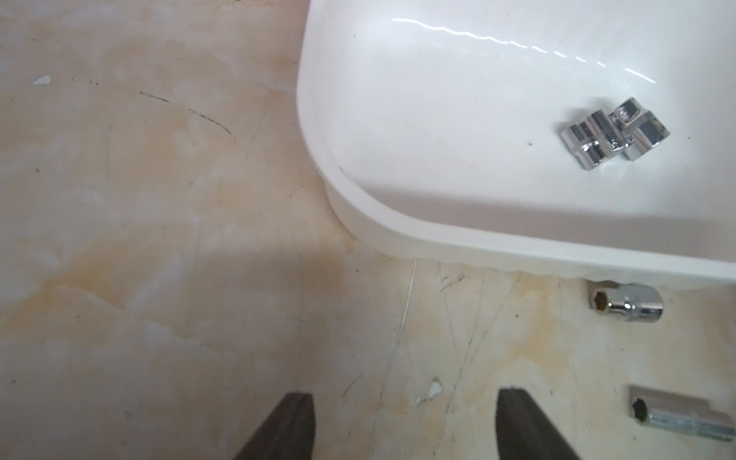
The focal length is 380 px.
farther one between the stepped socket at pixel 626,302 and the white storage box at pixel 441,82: The white storage box.
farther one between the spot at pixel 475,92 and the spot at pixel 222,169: The spot at pixel 475,92.
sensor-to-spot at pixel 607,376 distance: 18cm.
